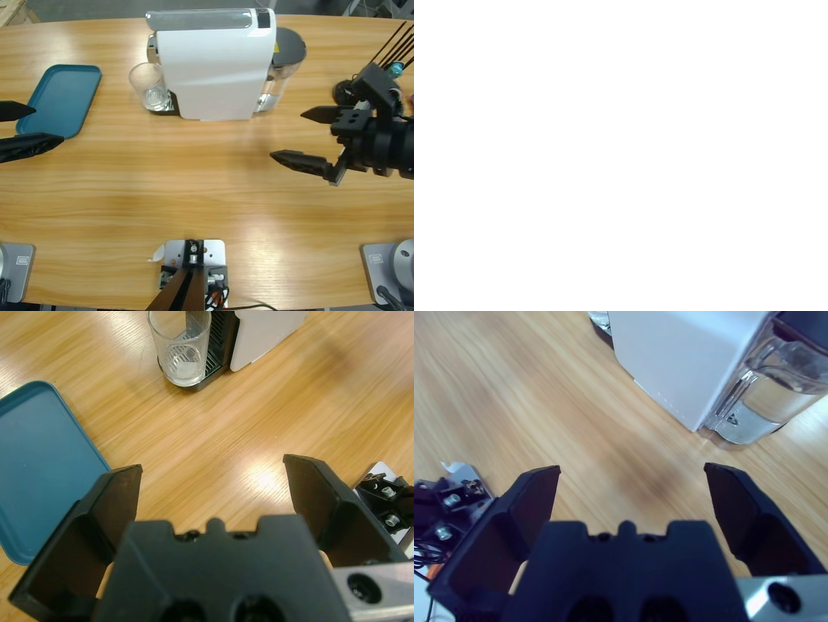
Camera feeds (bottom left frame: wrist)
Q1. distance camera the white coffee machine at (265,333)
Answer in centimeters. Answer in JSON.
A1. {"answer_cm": 28.4}

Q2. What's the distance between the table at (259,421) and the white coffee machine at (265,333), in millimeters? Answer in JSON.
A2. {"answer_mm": 126}

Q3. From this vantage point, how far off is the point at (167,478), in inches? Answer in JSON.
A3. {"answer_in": 11.4}

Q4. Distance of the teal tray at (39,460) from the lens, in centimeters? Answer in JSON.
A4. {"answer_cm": 27.6}

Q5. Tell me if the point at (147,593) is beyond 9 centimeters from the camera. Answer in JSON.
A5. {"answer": false}

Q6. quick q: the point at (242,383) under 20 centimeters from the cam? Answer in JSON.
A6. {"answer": false}

